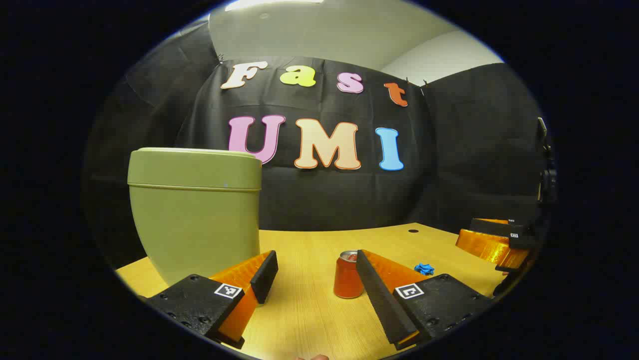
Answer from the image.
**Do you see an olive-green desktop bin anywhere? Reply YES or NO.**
YES

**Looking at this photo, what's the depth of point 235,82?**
67.5 cm

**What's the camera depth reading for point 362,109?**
80.8 cm

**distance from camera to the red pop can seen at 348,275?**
22.0 cm

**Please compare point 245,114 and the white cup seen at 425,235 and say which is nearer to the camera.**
I can't see the white cup here.

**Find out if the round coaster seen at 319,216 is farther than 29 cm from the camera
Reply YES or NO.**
I don't see a round coaster.

